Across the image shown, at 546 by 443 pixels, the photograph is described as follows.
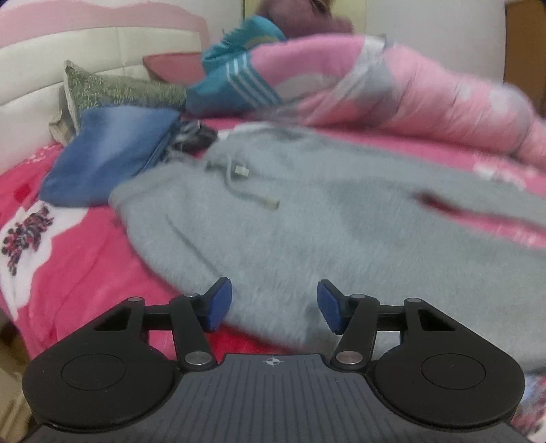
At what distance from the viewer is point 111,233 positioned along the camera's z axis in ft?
0.819

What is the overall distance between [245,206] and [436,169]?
38.7 centimetres

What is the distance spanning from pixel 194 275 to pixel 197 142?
1.107ft

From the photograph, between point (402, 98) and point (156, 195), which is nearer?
point (156, 195)

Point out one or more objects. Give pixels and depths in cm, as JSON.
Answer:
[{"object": "pink bed cover", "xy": [85, 269], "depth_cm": 20.0}, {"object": "big puffy pink quilt", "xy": [426, 91], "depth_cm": 51.5}, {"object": "green pillow", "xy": [115, 89], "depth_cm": 55.2}, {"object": "folded blue cloth", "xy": [109, 157], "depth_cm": 34.0}]

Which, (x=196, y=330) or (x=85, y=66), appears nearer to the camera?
(x=196, y=330)

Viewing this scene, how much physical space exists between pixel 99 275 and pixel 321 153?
0.386m

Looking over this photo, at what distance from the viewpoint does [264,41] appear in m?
0.633

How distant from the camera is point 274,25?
63.4 centimetres

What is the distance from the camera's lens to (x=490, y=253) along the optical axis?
218 millimetres

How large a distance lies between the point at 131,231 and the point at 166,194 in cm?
6.4

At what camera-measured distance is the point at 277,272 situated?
0.201m

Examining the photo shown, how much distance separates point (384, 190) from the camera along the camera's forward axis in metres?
0.279

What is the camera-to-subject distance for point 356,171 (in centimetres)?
37.8

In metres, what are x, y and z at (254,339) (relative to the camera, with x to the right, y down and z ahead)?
(-0.013, 0.076, 0.157)

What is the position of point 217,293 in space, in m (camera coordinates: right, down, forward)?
(-0.026, 0.032, 0.114)

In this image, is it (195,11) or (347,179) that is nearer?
(347,179)

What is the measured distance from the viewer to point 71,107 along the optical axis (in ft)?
1.601
